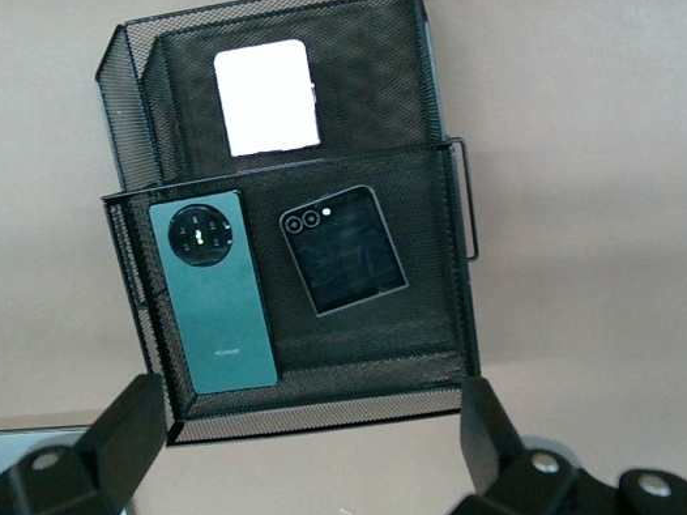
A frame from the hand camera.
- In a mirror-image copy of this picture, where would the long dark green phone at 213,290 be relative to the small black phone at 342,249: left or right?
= right
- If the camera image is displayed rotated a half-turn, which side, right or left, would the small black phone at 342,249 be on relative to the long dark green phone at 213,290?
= left
